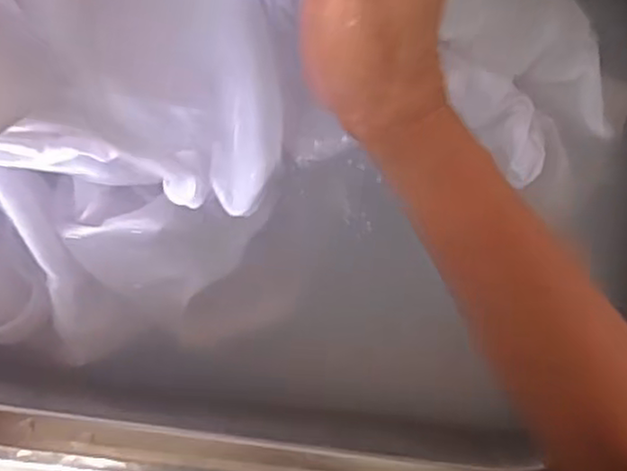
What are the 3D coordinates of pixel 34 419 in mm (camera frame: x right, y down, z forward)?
(-144, 96, 386)

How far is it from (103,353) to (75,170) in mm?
111

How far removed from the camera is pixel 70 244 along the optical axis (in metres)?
0.424

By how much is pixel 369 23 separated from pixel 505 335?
154 millimetres

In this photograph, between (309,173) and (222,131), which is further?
(309,173)

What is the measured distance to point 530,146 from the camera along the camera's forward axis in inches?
16.93

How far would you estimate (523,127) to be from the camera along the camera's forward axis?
429 mm

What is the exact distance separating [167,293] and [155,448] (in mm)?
93

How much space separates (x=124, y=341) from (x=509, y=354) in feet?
0.805

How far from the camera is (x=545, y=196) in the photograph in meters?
0.430

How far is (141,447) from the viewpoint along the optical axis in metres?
0.384

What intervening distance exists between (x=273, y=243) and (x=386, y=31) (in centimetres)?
24.6

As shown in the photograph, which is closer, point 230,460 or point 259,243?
point 230,460

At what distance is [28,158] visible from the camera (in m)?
0.408

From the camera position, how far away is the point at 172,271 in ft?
1.417

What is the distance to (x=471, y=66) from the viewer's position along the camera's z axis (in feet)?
1.367

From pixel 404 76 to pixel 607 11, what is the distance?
0.949 ft

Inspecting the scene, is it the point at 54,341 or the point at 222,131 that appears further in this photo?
the point at 54,341

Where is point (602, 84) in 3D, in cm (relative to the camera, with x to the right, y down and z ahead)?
(20.0, -10.5, 44.6)

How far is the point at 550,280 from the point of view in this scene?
26.2 cm

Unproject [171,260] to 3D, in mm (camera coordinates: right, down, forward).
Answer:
(-84, 15, 431)
